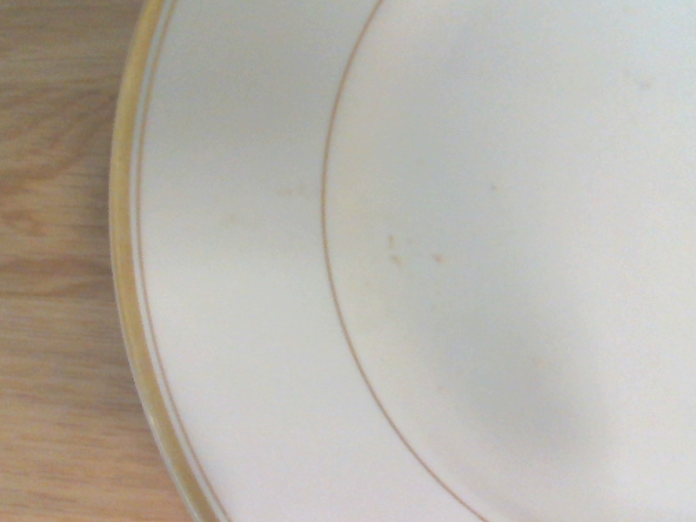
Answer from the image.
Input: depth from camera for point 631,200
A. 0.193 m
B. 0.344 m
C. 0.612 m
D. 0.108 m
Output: A
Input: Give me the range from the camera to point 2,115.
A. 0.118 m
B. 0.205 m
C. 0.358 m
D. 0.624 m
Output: B
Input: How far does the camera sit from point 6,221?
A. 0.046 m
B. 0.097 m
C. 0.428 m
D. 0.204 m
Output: D
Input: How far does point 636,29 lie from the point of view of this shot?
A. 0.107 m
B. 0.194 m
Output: B
